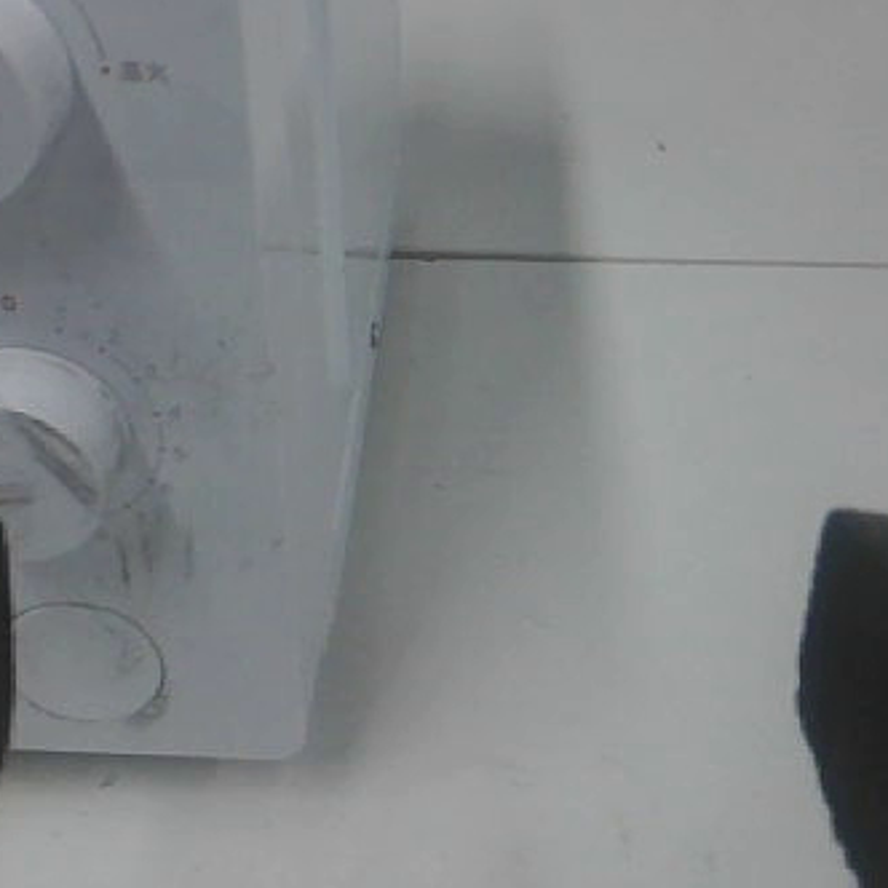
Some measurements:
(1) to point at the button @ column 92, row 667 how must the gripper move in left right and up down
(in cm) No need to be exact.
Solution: It needs 7 centimetres left and 11 centimetres down.
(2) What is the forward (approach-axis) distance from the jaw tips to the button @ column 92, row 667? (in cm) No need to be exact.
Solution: 14 centimetres.
